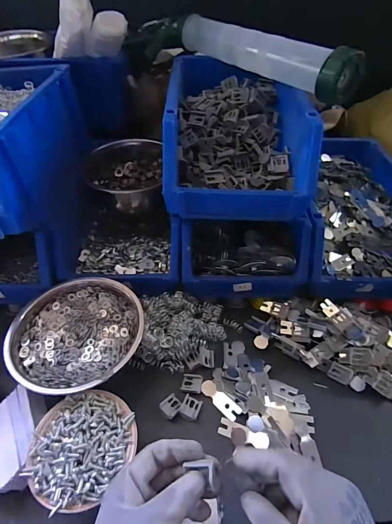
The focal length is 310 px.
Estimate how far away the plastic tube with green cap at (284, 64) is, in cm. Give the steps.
Edge pixels: (180, 37), (363, 76)
Physical span ≈ 30.2 cm
Apparent span = sqrt((363 - 180)^2 + (76 - 37)^2) = 187 px
Distance = focal length * physical span / apparent span = 310 * 30.2 / 187 = 50.1 cm
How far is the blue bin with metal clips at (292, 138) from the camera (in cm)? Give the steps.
Edge pixels: (216, 59), (216, 219)
Physical span ≈ 25.0 cm
Apparent span = 219 - 59 = 160 px
Distance = focal length * physical span / apparent span = 310 * 25.0 / 160 = 48.4 cm
